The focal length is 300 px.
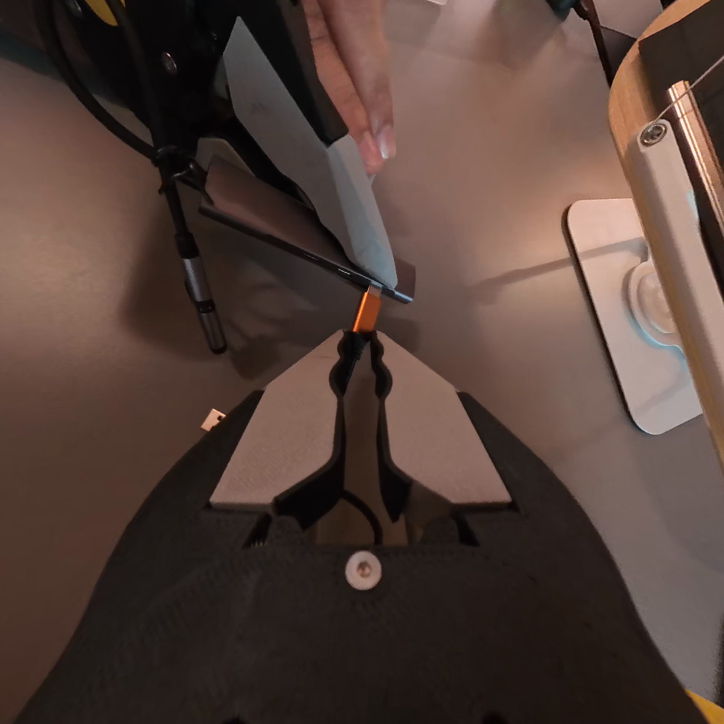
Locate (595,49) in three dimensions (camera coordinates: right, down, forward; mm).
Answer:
(269, -360, 350)

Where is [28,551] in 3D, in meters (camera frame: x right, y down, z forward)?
(-0.146, 0.083, 0.133)

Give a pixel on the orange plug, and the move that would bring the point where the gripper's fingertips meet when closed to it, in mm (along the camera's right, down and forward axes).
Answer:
(366,311), offset (3, -10, -4)

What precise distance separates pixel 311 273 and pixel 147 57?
11.1 centimetres

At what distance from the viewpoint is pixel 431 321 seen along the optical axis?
220 millimetres

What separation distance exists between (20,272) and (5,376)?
0.052 metres

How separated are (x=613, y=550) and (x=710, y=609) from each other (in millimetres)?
121

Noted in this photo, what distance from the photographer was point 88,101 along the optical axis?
4.55 inches

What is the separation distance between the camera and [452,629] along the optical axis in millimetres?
43

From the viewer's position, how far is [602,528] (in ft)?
0.781

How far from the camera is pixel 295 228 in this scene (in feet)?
0.413

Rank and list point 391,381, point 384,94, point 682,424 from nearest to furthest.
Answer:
point 391,381
point 384,94
point 682,424

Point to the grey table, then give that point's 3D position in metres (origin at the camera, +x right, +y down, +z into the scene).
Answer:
[490, 176], at (0.111, -0.161, 0.263)

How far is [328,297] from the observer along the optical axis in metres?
0.198

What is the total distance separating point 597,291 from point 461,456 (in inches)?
11.49

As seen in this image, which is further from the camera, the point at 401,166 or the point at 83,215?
the point at 401,166

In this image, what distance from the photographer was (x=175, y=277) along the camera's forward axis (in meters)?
0.171

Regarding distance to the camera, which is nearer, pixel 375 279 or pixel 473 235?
pixel 375 279

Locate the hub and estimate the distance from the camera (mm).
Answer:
[274,231], 119 mm

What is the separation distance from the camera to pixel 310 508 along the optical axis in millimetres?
70
